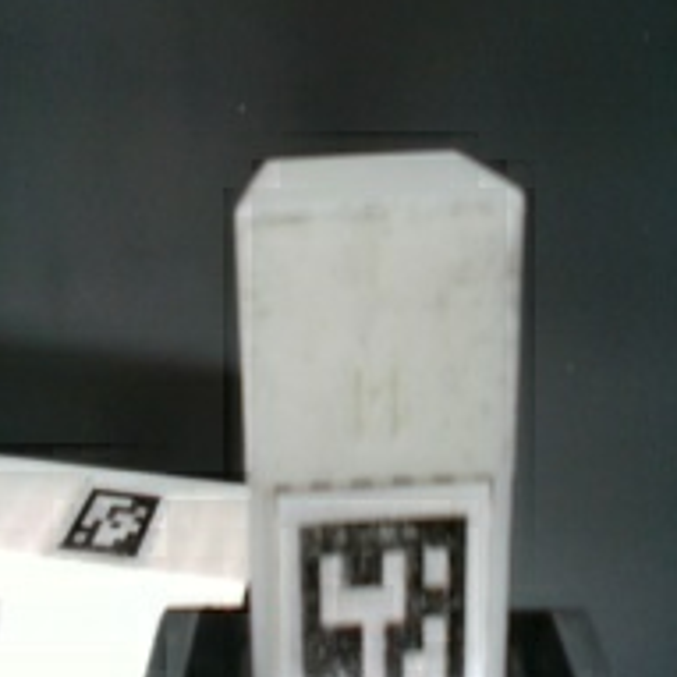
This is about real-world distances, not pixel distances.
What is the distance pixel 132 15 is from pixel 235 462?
75mm

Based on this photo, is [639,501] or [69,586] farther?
[639,501]

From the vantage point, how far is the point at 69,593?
143mm

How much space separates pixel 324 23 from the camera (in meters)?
0.15

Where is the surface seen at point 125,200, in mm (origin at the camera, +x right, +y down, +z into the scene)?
(-59, -22, 157)

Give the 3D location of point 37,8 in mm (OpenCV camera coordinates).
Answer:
(-80, -49, 150)

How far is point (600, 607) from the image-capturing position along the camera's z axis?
171 mm

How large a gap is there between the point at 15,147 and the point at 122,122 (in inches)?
1.19

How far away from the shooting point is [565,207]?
154mm

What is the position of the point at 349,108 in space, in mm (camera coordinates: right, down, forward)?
(3, -35, 152)

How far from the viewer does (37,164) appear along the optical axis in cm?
15.6

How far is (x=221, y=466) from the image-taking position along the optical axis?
0.17 metres

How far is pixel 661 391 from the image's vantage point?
16.1 centimetres

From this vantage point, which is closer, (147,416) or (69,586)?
(69,586)

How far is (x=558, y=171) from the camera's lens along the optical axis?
6.01 inches

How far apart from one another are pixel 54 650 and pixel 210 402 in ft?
0.22

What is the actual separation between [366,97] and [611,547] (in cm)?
10.5

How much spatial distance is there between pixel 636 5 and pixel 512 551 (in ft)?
0.30

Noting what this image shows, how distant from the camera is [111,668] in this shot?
0.576 feet
